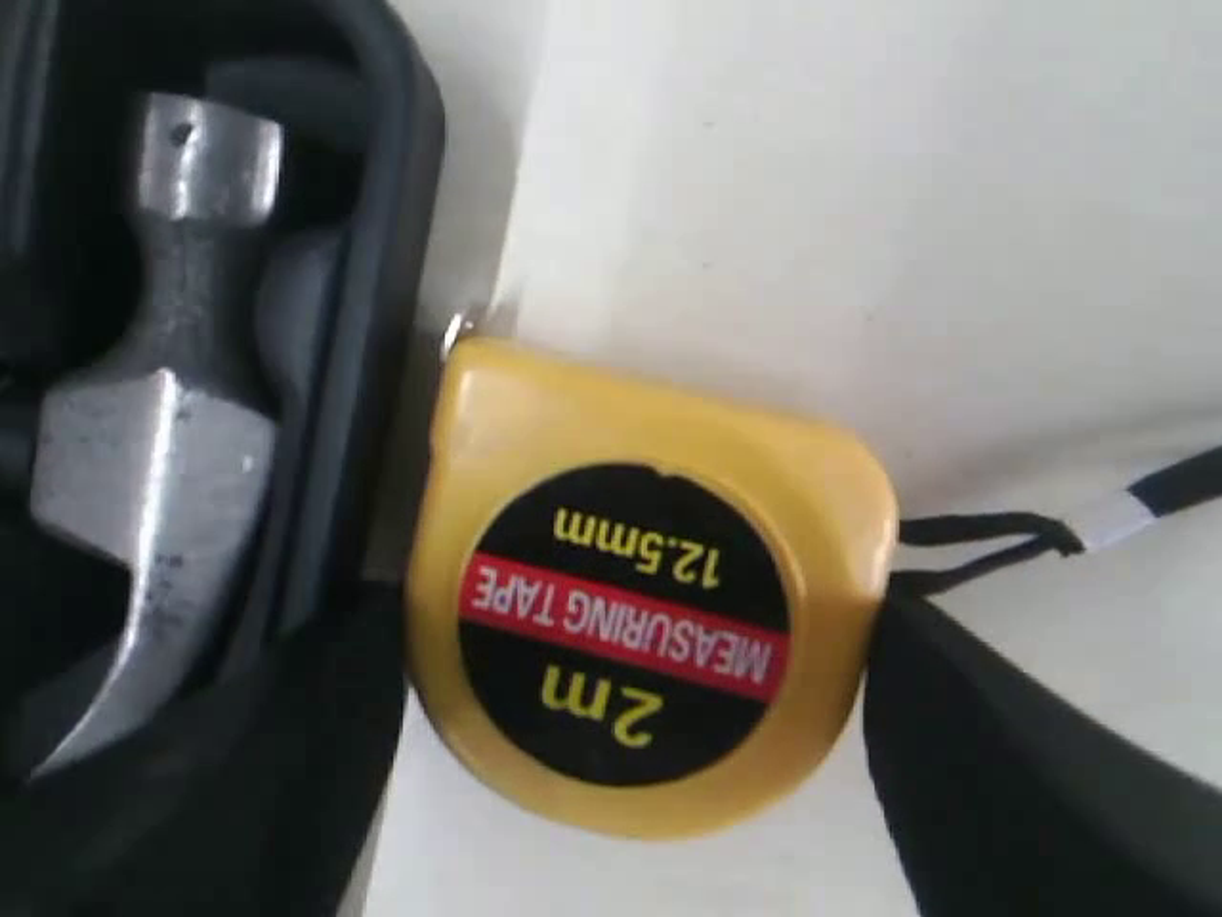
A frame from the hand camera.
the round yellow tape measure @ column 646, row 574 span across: 5 centimeters
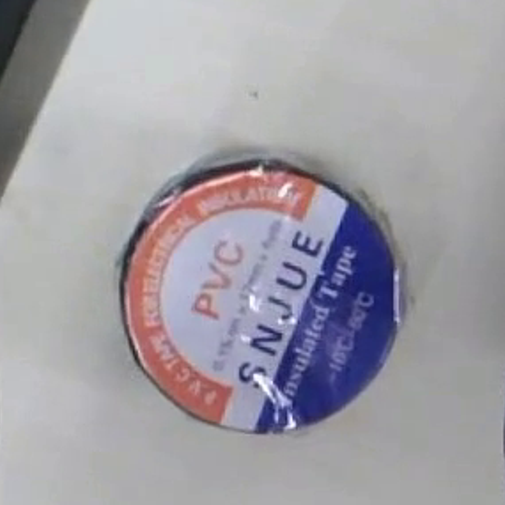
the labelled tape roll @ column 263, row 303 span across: 5 centimeters
